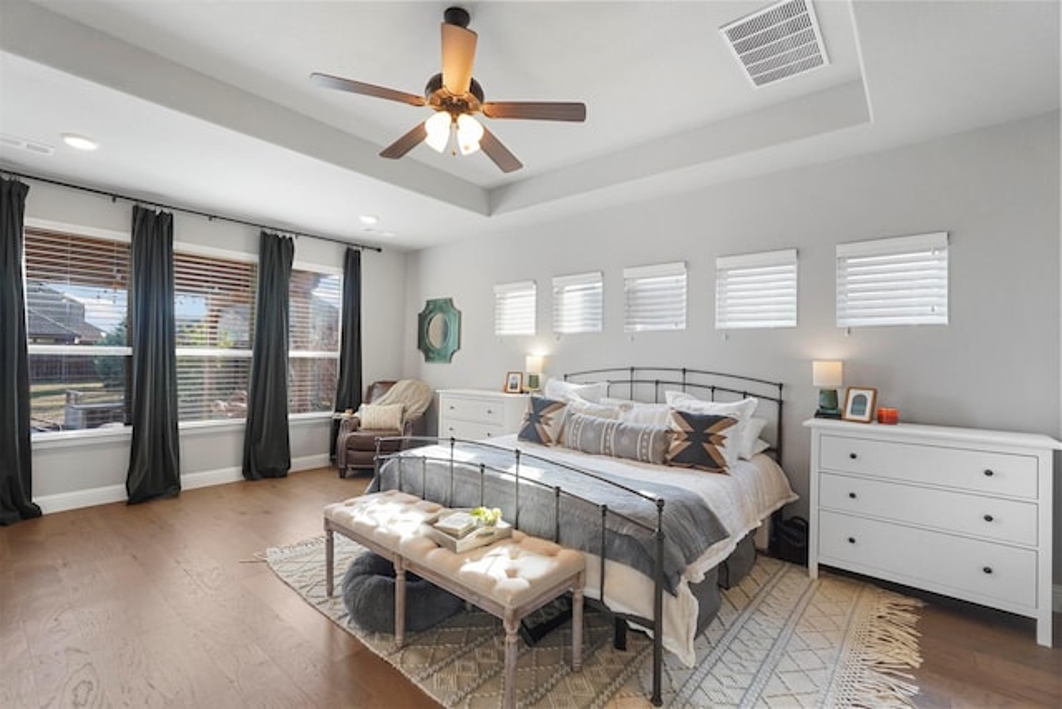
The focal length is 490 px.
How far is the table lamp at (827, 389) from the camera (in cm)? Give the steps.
Edges: (827, 360), (827, 418)
Physical size ≈ 37.1 cm
Size in the image = 418 − 360 = 58 px
Depth = focal length × physical size ÷ size in the image = 490 × 37.1 ÷ 58 = 313.4 cm
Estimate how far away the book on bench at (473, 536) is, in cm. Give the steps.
Edges: (429, 536), (512, 534)
Physical size ≈ 36.3 cm
Size in the image = √((512 − 429)² + (536 − 534)²) = 83 px
Depth = focal length × physical size ÷ size in the image = 490 × 36.3 ÷ 83 = 214.3 cm
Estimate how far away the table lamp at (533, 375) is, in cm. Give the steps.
Edges: (534, 354), (533, 392)
Physical size ≈ 37.4 cm
Size in the image = √((534 − 533)² + (392 − 354)²) = 38 px
Depth = focal length × physical size ÷ size in the image = 490 × 37.4 ÷ 38 = 482.3 cm
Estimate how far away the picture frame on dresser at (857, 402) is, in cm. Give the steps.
Edges: (859, 387), (859, 422)
Physical size ≈ 21.8 cm
Size in the image = 422 − 387 = 35 px
Depth = focal length × physical size ÷ size in the image = 490 × 21.8 ÷ 35 = 305.2 cm
